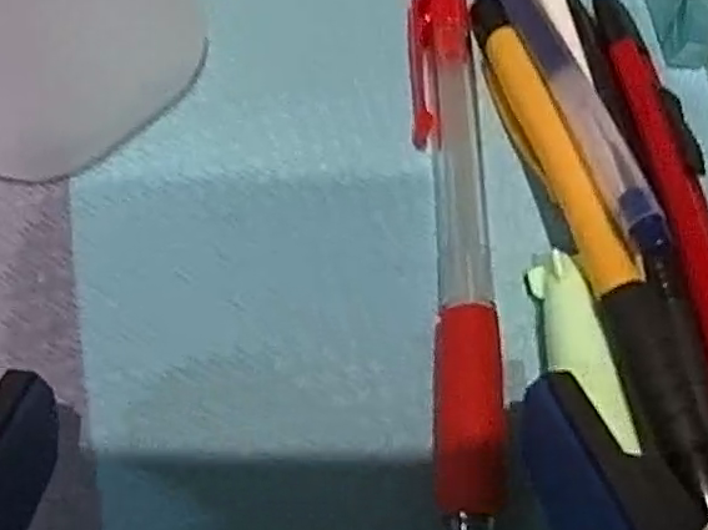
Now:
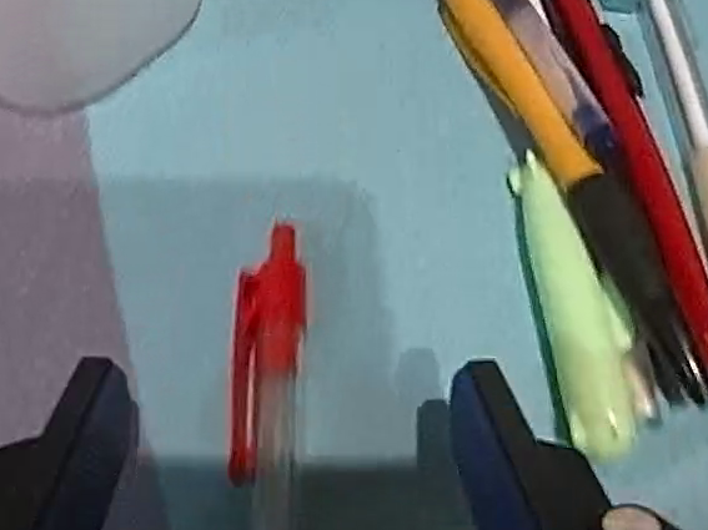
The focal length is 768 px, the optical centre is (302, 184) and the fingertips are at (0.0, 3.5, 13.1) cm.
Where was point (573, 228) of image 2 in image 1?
[603, 345]
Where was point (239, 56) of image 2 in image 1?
[240, 126]
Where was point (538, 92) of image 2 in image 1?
[577, 171]
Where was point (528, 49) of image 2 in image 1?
[569, 117]
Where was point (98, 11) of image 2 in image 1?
[80, 74]
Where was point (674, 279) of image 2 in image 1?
out of view
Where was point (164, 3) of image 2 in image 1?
[154, 65]
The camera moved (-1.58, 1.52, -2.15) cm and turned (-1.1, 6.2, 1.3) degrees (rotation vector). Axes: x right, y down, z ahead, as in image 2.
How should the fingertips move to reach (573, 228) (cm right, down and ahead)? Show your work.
In image 1: (603, 345)
Lens distortion: significant, but it mostly cancels in the depth
Corrected for the turn = (603, 345) rotated by (1.1, -6.2, -1.3) degrees = (513, 319)
Parallax in y = 319 - 228 = 91 px
Pixels from centre = 319 - 184 = 135 px
Depth = (focal length × move down - pixels from centre × move ahead) / parallax = (768 × 1.52 - 135 × (-2.15)) / 91 = (1167.36 - (-290.25)) / 91 = 1457.61 / 91 = 16.0 cm
Right of the camera ≈ 5.9 cm
Down from the camera ≈ 1.0 cm
Offset = (right, down, depth) - fingertips = (5.9, 1.0, 16.0) - (0.0, 3.5, 13.1) = (5.9, -2.5, 2.9) cm
Would closing now pinch that exact spot? no
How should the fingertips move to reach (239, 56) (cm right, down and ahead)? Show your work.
In image 1: (240, 126)
Lens distortion: small
Corrected for the turn = (240, 126) rotated by (1.1, -6.2, -1.3) degrees = (154, 113)
Parallax in x = 154 - 239 = -85 px
Pixels from centre = 154 - 302 = -148 px
Depth = (focal length × move right - pixels from centre × move ahead) / parallax = (768 × (-1.58) - (-148) × (-2.15)) / (-85) = (-1213.44 - 318.2) / (-85) = -1531.64 / (-85) = 18.0 cm
Right of the camera = (x - centre x) × depth / focal length = (239 - 302) × 18.0 / 768 = -1.5 cm
Down from the camera = (y - centre y) × depth / focal length = (56 - 184) × 18.0 / 768 = -3.0 cm
Offset = (right, down, depth) - fingertips = (-1.5, -3.0, 18.0) - (0.0, 3.5, 13.1) = (-1.5, -6.5, 4.9) cm
Would closing now pinch that exact spot? no
